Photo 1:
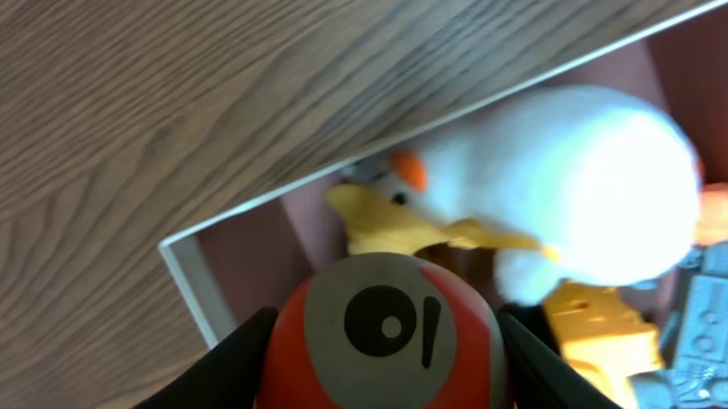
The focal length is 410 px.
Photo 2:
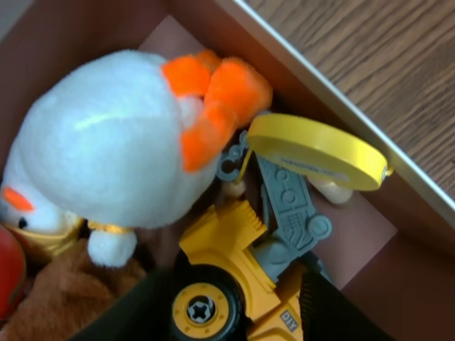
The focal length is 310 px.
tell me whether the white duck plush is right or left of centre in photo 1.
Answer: right
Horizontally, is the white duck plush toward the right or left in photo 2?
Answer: left
